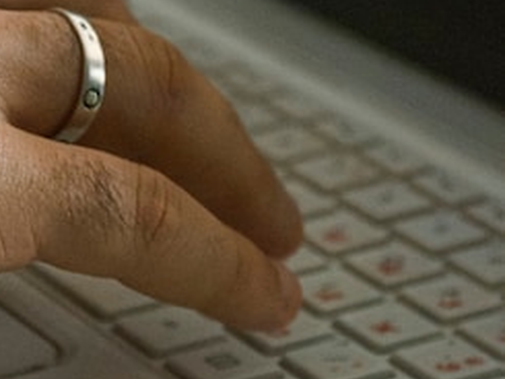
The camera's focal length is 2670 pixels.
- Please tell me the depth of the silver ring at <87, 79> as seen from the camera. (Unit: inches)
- 16.7 inches
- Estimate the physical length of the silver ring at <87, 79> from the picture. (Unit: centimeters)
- 1.9 centimeters
